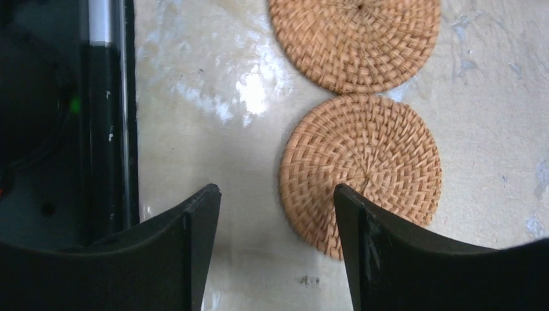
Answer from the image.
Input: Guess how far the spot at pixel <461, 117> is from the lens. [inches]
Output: 6.9
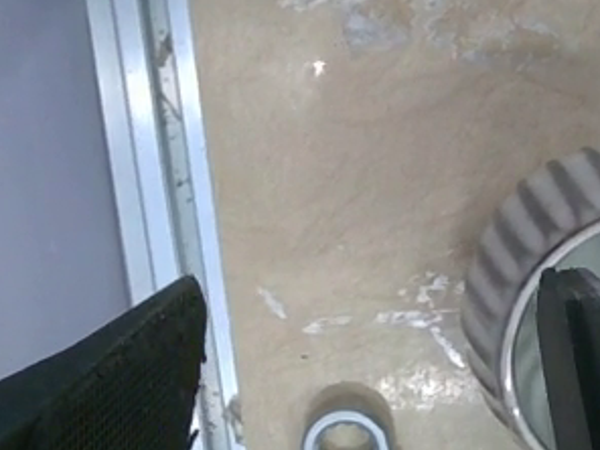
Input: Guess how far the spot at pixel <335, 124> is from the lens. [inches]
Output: 11.5
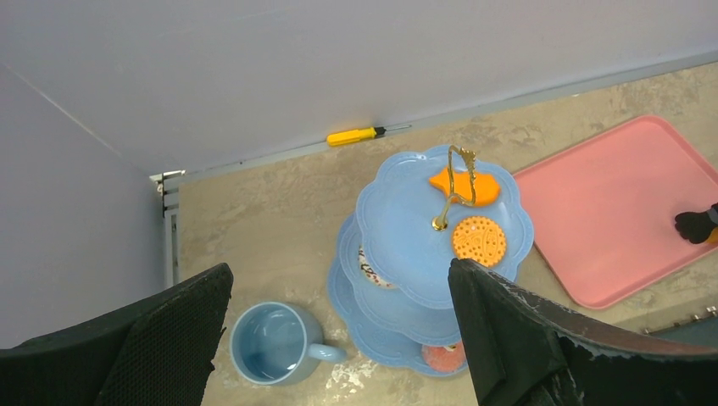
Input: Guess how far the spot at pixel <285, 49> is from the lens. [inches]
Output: 18.2
